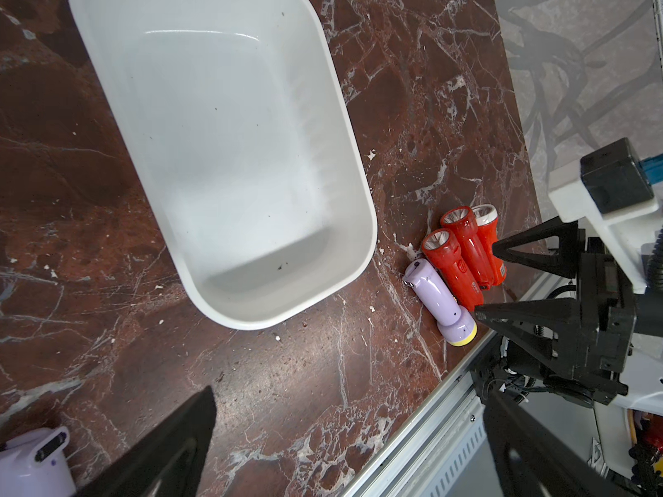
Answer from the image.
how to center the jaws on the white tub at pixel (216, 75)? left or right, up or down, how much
11.8 cm left, 10.4 cm up
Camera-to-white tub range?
~24.7 cm
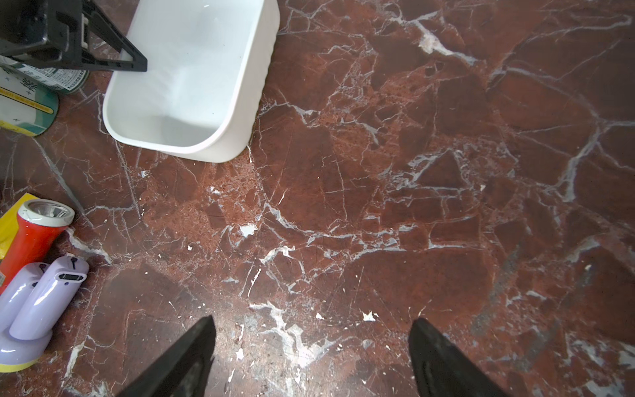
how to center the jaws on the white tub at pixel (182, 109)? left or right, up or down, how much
18.0 cm left, 5.3 cm up
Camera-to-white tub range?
~31.0 cm
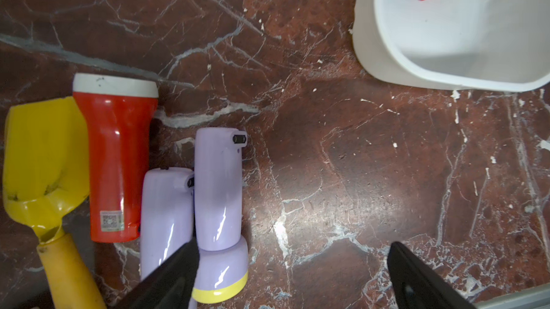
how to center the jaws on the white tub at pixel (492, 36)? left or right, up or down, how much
20.0 cm right, 7.9 cm up
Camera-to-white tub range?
~20.5 cm
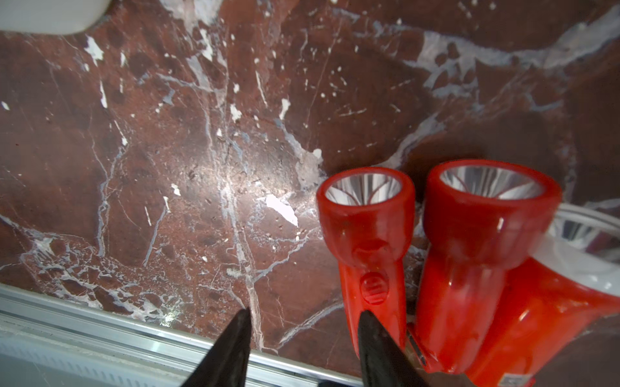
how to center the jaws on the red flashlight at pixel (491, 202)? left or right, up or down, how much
7.2 cm right, 4.8 cm up
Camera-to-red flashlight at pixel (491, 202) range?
~8.3 cm
